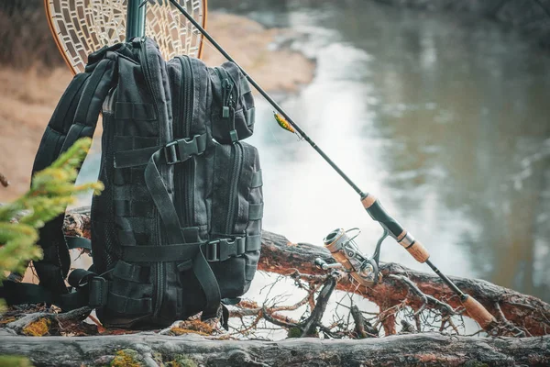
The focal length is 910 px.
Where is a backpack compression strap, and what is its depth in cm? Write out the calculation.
Location: (171, 215)
Endpoints: (155, 147), (203, 317)
Span in the image = √((203 − 155)² + (317 − 147)²) = 177 px
Real span ≈ 25.9 cm
Depth = focal length × real span / span in the image = 910 × 25.9 / 177 = 133.2 cm
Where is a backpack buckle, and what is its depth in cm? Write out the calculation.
Location: (184, 149)
Endpoints: (165, 156), (205, 140)
Span in the image = √((205 − 165)² + (156 − 140)²) = 43 px
Real span ≈ 6.3 cm
Depth = focal length × real span / span in the image = 910 × 6.3 / 43 = 133.3 cm
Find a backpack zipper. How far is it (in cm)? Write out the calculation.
Location: (161, 131)
Endpoints: (142, 38), (159, 313)
Span in the image = √((159 − 142)² + (313 − 38)²) = 276 px
Real span ≈ 40.5 cm
Depth = focal length × real span / span in the image = 910 × 40.5 / 276 = 133.5 cm
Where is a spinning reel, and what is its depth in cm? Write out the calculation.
Location: (352, 256)
Endpoints: (324, 238), (380, 277)
Span in the image = √((380 − 324)² + (277 − 238)²) = 68 px
Real span ≈ 11.3 cm
Depth = focal length × real span / span in the image = 910 × 11.3 / 68 = 151.2 cm
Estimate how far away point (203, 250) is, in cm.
137.9
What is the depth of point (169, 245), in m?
1.339
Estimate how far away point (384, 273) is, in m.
1.625
